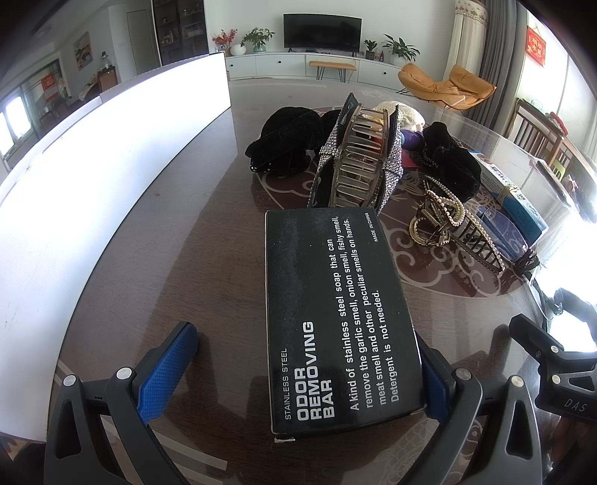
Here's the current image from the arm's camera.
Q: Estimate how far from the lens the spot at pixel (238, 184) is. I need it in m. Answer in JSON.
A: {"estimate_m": 0.181}
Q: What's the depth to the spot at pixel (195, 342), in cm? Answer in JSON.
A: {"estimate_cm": 10.4}
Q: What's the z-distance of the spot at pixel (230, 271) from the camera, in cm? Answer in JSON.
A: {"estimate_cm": 13.5}
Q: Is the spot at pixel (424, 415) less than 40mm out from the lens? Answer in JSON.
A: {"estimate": false}
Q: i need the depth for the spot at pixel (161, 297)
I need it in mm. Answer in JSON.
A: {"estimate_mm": 124}
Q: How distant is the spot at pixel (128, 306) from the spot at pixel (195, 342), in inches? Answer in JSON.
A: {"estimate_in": 2.4}
